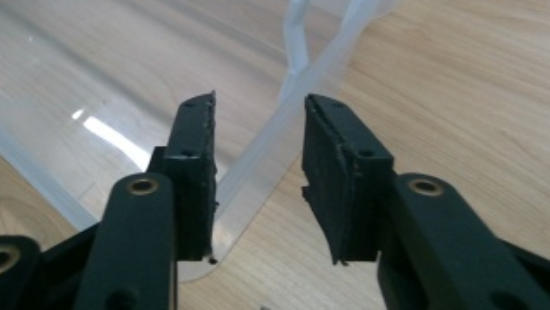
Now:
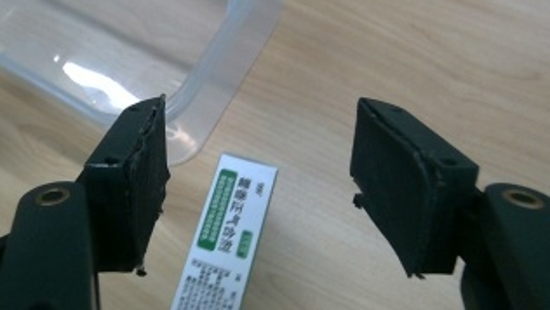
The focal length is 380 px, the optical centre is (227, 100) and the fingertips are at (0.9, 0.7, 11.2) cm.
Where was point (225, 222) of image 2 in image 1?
out of view
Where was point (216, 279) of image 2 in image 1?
out of view
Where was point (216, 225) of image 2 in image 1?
out of view
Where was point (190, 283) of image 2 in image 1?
out of view
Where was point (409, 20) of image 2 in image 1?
[498, 125]
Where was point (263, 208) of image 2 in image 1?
out of view
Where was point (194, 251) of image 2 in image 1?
out of view
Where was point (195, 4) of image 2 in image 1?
[235, 76]
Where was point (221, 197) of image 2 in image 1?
out of view
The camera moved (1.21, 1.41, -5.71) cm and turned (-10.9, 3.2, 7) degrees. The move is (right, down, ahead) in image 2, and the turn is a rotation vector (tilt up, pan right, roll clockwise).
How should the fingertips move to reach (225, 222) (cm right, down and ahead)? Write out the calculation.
Same point in image 1: out of view, so can't triangulate
Estimated depth ≈ 16.6 cm
Right of the camera = (x - centre x) × depth / focal length = (225 - 227) × 16.6 / 380 = -0.1 cm
Down from the camera = (y - centre y) × depth / focal length = (222 - 100) × 16.6 / 380 = 5.3 cm
Offset = (right, down, depth) - fingertips = (-0.1, 5.3, 16.6) - (0.9, 0.7, 11.2) = (-1.0, 4.6, 5.4) cm
Between the fingers? no
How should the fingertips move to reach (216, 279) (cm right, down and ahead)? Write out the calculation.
Same point in image 1: out of view, so can't triangulate
Estimated depth ≈ 15.7 cm
Right of the camera = (x - centre x) × depth / focal length = (216 - 227) × 15.7 / 380 = -0.5 cm
Down from the camera = (y - centre y) × depth / focal length = (279 - 100) × 15.7 / 380 = 7.4 cm
Offset = (right, down, depth) - fingertips = (-0.5, 7.4, 15.7) - (0.9, 0.7, 11.2) = (-1.4, 6.7, 4.5) cm
Between the fingers? no
